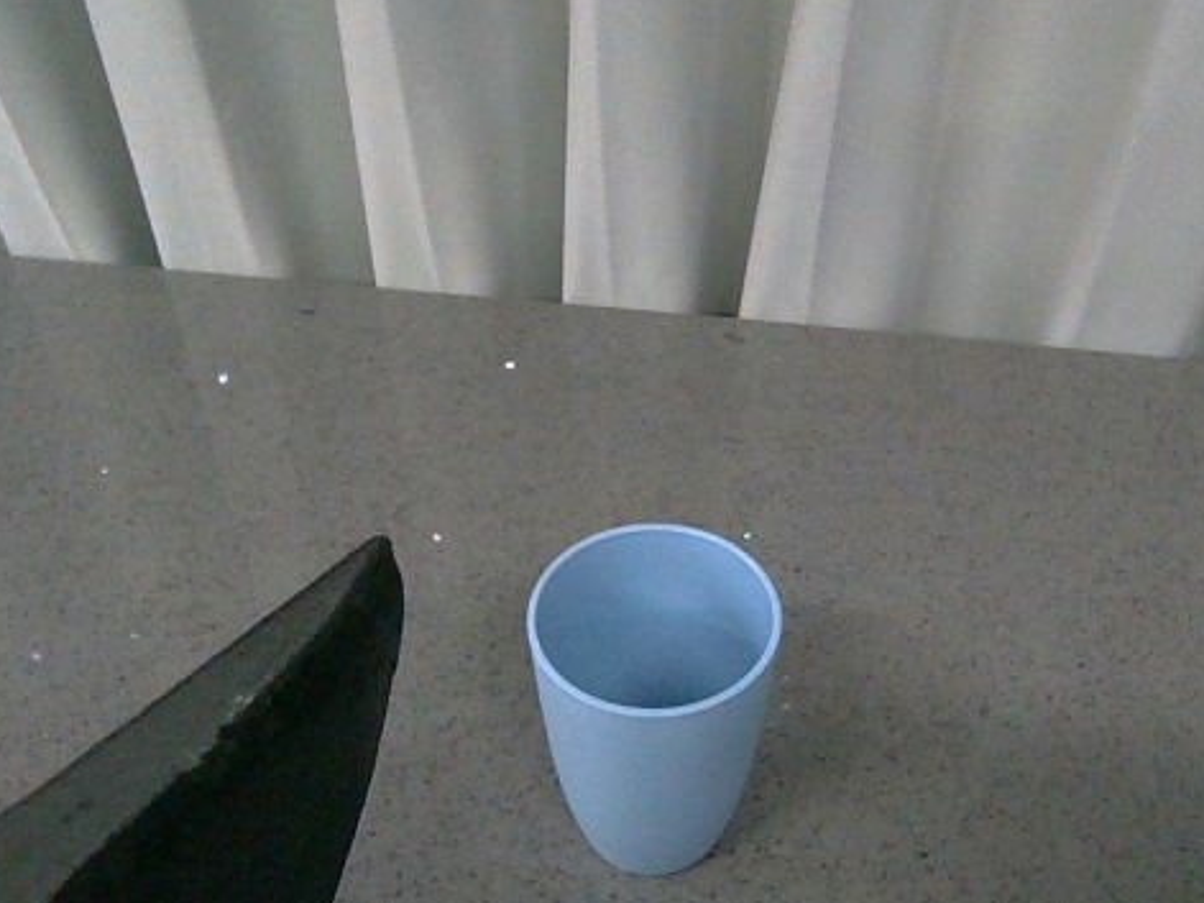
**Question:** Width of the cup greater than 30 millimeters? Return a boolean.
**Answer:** True

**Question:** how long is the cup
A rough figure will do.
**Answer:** About 117 millimeters

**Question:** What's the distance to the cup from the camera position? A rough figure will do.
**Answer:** About 368 millimeters

